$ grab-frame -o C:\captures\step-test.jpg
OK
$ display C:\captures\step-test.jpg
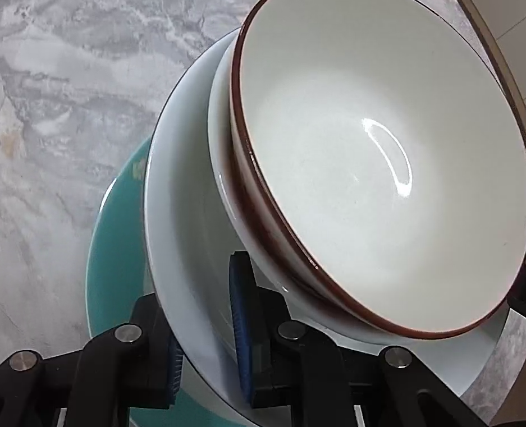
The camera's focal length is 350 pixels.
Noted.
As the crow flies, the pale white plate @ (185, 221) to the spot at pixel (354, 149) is 0.076 m.
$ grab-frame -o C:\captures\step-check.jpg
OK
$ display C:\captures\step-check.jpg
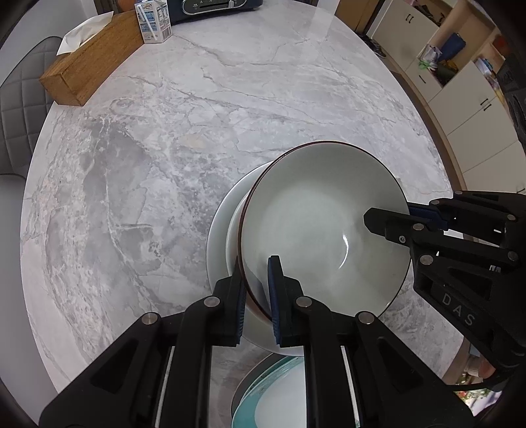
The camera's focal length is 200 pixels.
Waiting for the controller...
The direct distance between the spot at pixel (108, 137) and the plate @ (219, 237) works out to 0.223 m.
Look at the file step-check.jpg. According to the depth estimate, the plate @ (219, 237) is 0.144 m from the camera.
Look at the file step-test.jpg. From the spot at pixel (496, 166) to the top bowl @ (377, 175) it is 0.052 m.
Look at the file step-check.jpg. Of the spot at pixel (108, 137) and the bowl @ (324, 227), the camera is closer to the bowl @ (324, 227).
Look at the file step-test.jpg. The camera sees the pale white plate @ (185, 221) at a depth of 0.087 m.
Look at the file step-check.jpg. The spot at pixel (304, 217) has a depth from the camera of 0.148 m.
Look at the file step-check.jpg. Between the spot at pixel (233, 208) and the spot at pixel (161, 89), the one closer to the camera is the spot at pixel (233, 208).
